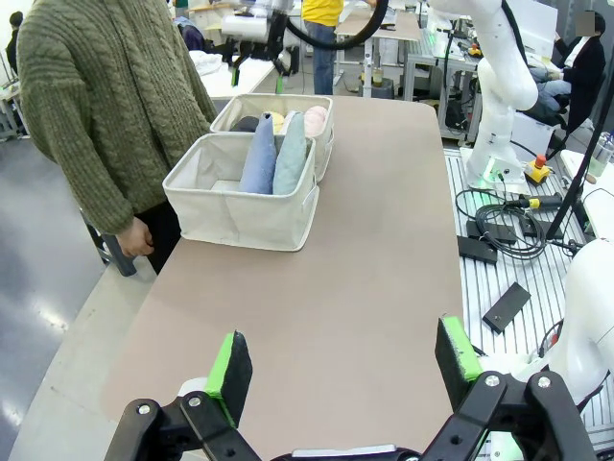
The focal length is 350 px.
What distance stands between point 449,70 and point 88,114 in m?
2.361

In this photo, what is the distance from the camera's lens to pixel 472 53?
216.2 centimetres

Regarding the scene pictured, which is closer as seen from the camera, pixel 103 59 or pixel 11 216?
pixel 103 59

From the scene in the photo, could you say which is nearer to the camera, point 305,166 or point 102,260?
point 305,166

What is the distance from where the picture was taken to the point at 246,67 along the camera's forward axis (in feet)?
5.165

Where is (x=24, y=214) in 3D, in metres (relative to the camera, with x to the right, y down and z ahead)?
(-2.417, -0.166, 2.303)

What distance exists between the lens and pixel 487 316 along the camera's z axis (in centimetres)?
70.7

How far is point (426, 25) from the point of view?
272.9 cm

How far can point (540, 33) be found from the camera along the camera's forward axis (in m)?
1.717

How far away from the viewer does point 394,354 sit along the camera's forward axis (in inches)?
20.94

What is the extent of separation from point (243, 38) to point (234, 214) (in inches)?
12.81

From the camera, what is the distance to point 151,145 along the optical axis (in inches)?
28.12

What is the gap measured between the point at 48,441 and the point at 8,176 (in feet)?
10.347

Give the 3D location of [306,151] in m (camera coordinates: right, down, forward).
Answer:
(0.004, -0.181, 0.749)

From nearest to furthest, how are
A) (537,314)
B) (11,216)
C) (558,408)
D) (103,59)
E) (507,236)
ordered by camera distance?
(558,408)
(103,59)
(537,314)
(507,236)
(11,216)

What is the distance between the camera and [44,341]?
1499 mm

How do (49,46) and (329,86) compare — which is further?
(329,86)

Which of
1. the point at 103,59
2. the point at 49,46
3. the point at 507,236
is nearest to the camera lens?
the point at 49,46

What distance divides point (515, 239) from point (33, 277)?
103.74 inches

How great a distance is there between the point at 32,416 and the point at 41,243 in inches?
53.16

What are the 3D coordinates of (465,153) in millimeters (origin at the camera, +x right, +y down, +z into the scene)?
(592, -296, 1163)

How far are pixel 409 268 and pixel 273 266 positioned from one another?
0.864 ft

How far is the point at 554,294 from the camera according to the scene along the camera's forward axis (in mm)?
735
